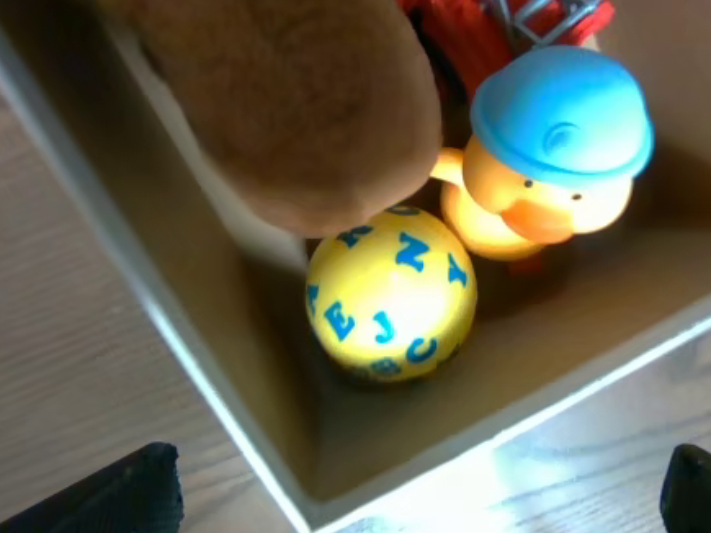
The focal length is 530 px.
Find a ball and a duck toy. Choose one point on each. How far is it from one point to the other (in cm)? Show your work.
Ball: pixel (389, 285), depth ≈ 17.6 cm
Duck toy: pixel (553, 159), depth ≈ 14.3 cm
Difference in the image plane ≈ 5.7 cm
Depth difference = 17.6 − 14.3 = 3.3 cm
Straight-line distance = √(difference in the image plane² + depth difference²) = √(5.7² + 3.3²) = 6.6 cm
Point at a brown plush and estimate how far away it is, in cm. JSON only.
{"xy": [291, 66], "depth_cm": 12.6}
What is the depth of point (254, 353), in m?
0.176
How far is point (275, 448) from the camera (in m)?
0.148
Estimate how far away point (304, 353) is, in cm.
23.8
